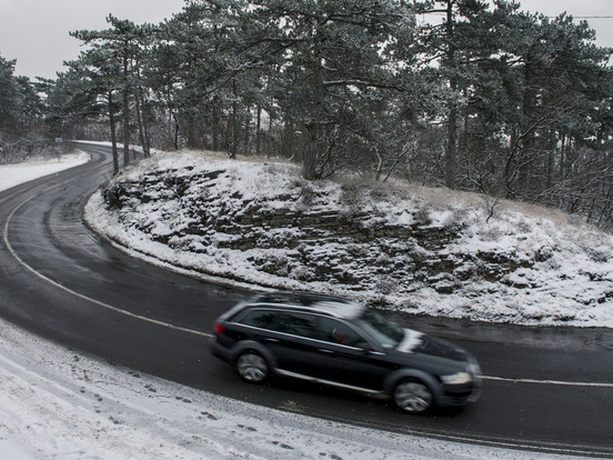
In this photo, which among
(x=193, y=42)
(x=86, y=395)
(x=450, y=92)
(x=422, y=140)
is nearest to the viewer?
(x=86, y=395)

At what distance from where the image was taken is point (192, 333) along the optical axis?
31.6 ft

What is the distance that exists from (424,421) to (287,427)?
2.17 meters

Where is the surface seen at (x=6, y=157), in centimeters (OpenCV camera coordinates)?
(-3122, -757, 4151)

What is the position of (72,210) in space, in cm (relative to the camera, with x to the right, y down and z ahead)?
(-1364, -113, 2366)

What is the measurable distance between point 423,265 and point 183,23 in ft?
61.6

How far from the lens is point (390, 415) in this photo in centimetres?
694

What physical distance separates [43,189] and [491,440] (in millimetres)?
31984

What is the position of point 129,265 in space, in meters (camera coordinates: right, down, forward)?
(-6.56, 1.29, 15.20)

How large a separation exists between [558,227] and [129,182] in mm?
18208

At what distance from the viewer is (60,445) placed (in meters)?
5.34

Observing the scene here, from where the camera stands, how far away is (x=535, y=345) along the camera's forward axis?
35.6 feet

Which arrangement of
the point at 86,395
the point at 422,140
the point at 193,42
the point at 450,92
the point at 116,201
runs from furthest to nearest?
1. the point at 422,140
2. the point at 116,201
3. the point at 193,42
4. the point at 450,92
5. the point at 86,395

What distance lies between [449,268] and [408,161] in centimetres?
1317

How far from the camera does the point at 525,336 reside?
11.5 meters

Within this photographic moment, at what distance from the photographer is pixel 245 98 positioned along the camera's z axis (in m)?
21.4

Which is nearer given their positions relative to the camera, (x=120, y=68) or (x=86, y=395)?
(x=86, y=395)

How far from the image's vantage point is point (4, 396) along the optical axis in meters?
6.38

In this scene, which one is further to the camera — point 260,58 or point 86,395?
point 260,58

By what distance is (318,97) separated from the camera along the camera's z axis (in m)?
16.2

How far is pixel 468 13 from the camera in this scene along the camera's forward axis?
60.5ft

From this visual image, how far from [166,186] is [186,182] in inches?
49.1

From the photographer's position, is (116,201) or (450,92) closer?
(450,92)
